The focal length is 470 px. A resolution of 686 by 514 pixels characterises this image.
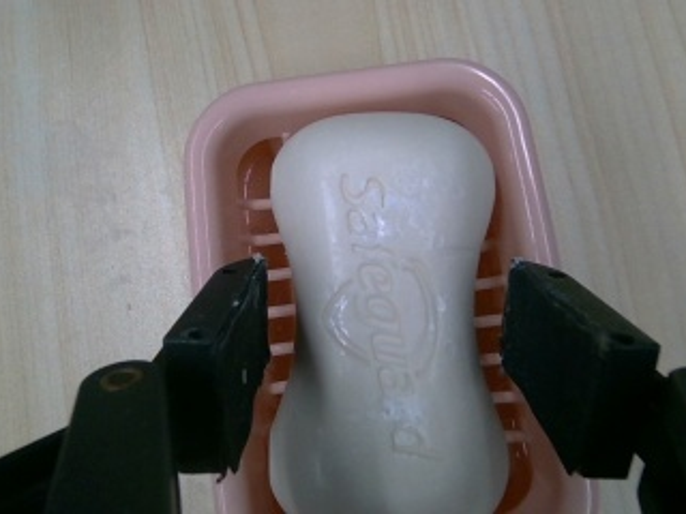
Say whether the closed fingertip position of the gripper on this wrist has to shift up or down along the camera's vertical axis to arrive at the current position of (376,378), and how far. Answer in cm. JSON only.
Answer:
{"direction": "down", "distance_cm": 1.7}

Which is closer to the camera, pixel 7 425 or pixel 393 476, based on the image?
pixel 393 476

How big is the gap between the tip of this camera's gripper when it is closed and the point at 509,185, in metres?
0.040

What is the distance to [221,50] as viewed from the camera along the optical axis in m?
0.152

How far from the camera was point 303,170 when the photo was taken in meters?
0.101

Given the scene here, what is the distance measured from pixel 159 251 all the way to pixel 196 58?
0.211ft

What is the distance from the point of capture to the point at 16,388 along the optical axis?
139mm

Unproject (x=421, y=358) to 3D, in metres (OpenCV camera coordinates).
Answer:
(0.015, 0.020, 0.091)

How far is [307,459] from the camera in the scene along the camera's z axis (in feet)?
0.305

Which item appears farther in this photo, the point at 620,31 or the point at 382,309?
the point at 620,31

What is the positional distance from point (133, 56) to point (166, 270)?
73 mm

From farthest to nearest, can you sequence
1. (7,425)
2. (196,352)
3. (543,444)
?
(7,425) > (543,444) > (196,352)

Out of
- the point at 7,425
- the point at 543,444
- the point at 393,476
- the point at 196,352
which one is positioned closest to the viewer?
the point at 196,352

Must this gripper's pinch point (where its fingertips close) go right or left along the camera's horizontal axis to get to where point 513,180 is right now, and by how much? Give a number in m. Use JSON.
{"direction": "right", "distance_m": 0.033}

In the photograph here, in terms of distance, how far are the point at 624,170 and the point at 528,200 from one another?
0.056 meters

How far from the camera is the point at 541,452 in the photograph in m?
0.110

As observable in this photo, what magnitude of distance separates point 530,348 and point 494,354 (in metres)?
0.019

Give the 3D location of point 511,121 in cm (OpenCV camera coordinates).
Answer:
(4.1, -3.3, 11.3)

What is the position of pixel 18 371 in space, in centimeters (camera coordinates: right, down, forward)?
(-9.8, 3.5, 14.0)

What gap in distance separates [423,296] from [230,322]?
0.040 meters

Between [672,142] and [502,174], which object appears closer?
[502,174]

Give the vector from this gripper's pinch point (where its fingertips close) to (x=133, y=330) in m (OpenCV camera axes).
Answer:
(-0.071, 0.016, 0.028)

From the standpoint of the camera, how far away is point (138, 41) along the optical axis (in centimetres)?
15.3

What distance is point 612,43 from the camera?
0.149 metres

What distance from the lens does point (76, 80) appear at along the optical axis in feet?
0.498

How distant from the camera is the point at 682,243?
142mm

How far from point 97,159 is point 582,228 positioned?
0.153 metres
